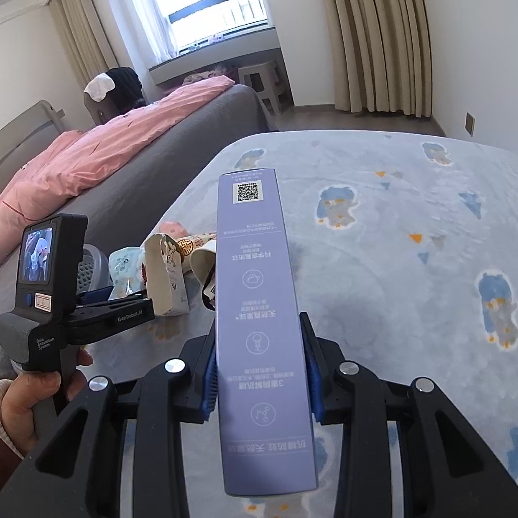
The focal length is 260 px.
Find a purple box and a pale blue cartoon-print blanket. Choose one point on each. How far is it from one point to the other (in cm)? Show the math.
Purple box: pixel (262, 388), depth ≈ 7.9 cm
Pale blue cartoon-print blanket: pixel (439, 258), depth ≈ 22.2 cm
Gap in the image plane ≈ 18.9 cm
Depth gap = 22.2 − 7.9 = 14.3 cm
Straight-line distance = √(gap in the image plane² + depth gap²) = √(18.9² + 14.3²) = 23.7 cm
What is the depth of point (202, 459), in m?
0.153
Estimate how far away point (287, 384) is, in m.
0.079
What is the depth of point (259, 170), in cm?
13.3
